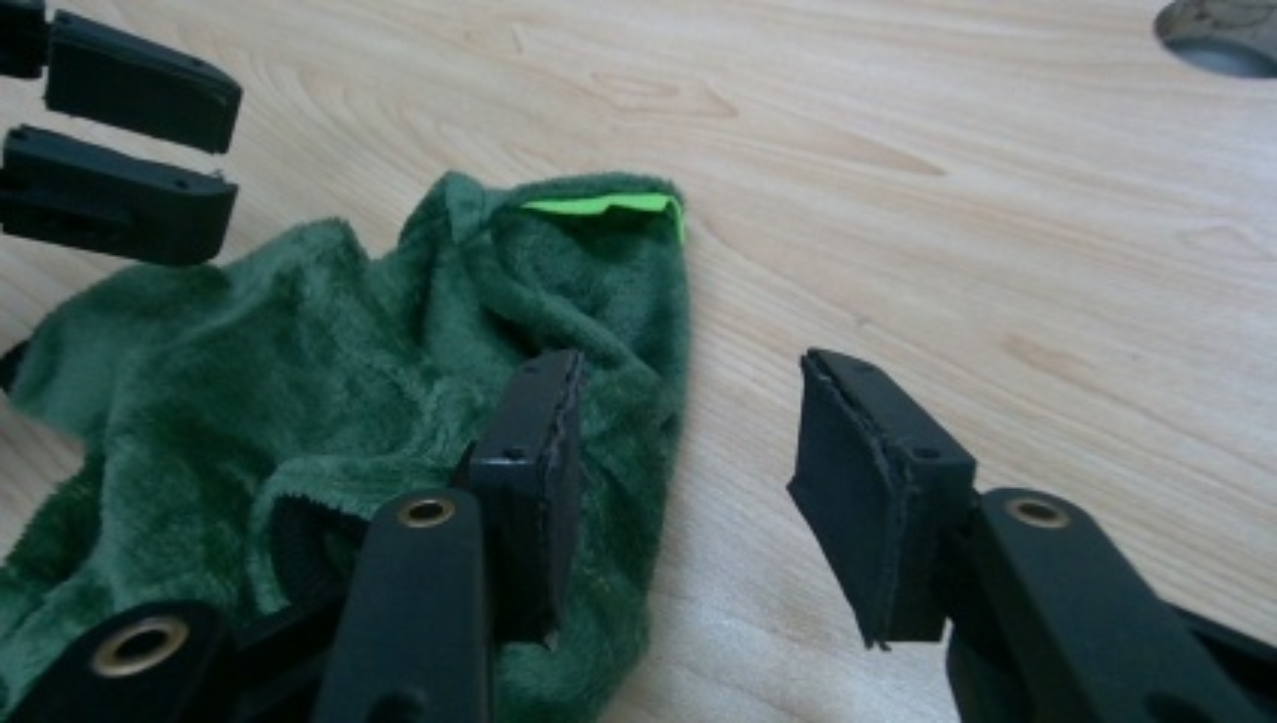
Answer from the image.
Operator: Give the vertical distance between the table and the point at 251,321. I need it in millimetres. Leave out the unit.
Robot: 27
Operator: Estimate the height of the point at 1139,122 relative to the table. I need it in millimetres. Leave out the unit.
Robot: 0
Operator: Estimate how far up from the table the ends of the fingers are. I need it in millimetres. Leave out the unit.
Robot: 49
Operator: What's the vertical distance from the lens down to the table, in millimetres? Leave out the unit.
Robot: 147
